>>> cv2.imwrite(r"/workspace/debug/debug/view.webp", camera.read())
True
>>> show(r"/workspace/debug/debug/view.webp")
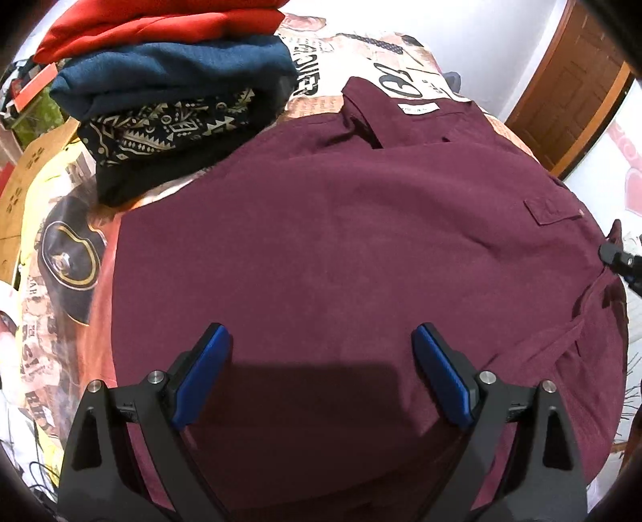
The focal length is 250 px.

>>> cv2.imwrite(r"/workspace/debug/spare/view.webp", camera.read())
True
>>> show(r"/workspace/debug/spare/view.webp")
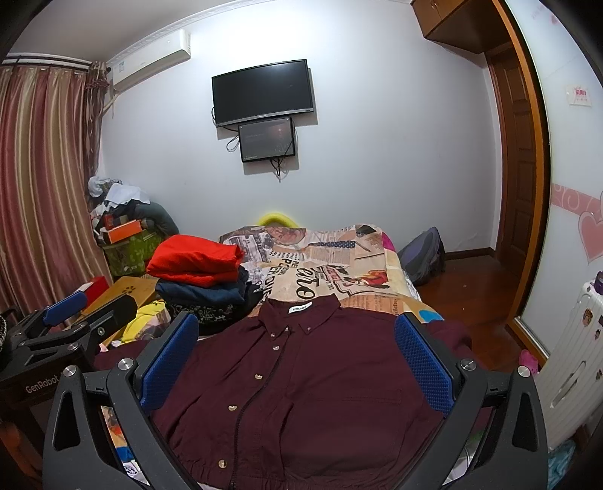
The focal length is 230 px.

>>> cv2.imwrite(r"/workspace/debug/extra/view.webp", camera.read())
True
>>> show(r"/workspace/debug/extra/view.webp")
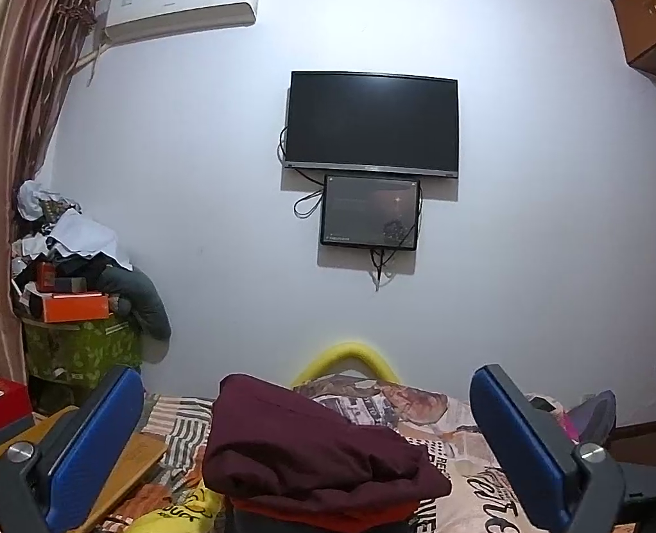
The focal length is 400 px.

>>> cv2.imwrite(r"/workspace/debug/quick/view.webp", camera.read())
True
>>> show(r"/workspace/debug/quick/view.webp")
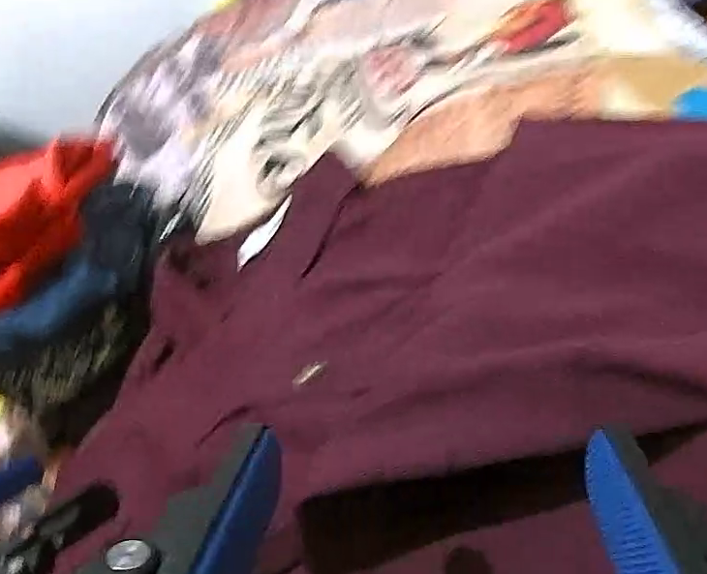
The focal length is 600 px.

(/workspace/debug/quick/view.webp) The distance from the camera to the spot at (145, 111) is eighty centimetres.
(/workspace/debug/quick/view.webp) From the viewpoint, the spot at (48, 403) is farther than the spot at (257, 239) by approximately twelve centimetres.
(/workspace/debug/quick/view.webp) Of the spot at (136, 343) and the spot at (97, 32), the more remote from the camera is the spot at (97, 32).
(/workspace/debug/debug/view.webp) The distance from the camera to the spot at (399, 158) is seventeen centimetres.
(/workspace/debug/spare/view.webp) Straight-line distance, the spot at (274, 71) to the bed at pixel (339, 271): one hundred forty-seven centimetres.
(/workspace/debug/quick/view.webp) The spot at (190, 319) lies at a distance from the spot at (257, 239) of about eight centimetres.
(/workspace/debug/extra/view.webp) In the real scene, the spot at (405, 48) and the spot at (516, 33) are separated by sixty centimetres, point to point.
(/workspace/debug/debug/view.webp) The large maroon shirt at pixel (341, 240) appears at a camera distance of fourteen centimetres.
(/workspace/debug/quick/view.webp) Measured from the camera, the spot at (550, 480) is seventeen centimetres away.
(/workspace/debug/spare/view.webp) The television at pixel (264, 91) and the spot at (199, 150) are sixty-eight centimetres apart.
